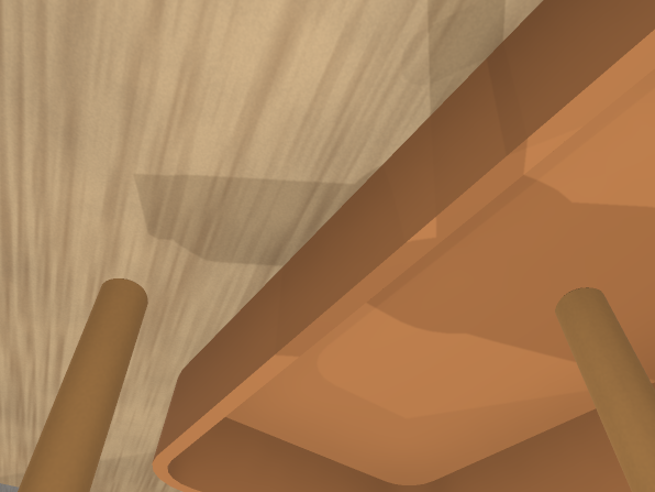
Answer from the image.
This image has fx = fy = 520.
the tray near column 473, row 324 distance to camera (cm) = 17
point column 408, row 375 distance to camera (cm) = 20
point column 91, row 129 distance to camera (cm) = 13
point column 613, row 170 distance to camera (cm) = 13
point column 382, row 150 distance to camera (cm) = 13
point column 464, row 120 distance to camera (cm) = 11
